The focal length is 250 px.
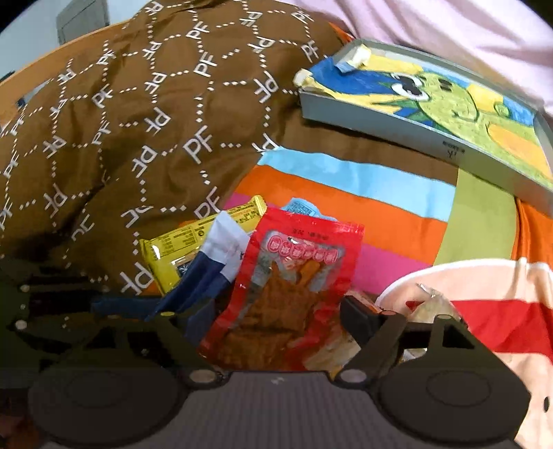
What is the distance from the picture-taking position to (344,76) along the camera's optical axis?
0.970ft

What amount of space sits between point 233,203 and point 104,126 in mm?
188

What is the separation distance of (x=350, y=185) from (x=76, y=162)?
29.9 cm

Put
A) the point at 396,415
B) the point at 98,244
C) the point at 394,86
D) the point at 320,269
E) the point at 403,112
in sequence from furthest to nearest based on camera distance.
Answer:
the point at 394,86, the point at 403,112, the point at 98,244, the point at 320,269, the point at 396,415

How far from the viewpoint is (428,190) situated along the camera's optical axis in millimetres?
204

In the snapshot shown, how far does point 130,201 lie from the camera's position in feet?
0.719

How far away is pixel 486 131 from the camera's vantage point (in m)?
0.228

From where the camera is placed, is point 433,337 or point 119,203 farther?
point 119,203

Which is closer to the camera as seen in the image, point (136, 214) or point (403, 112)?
point (136, 214)

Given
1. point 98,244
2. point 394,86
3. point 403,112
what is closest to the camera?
point 98,244

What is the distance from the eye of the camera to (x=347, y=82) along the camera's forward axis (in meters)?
0.291

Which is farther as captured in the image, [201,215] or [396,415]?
[201,215]

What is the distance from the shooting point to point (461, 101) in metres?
0.263

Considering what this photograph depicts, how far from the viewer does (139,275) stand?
0.610 feet

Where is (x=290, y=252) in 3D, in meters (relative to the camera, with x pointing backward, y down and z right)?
(-0.175, 0.009, 0.008)

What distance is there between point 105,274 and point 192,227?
90 millimetres

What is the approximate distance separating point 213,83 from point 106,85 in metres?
0.157

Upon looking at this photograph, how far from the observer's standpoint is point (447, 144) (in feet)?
0.623

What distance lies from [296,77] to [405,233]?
0.640 feet

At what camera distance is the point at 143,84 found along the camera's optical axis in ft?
0.836

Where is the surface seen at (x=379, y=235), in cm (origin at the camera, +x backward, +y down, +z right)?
(-20.5, -0.3, 8.5)

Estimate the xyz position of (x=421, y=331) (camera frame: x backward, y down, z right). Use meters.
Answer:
(-0.078, 0.033, 0.051)

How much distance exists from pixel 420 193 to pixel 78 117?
1.289 feet
